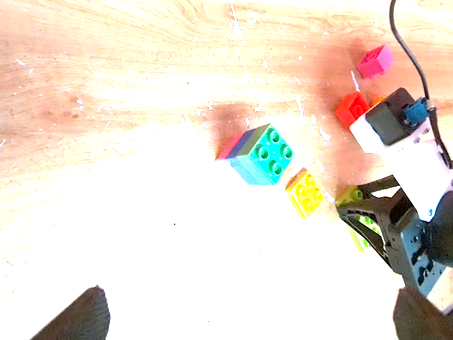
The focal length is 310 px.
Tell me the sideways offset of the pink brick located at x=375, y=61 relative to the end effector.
right: 15.2 cm
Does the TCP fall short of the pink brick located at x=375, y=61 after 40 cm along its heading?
no
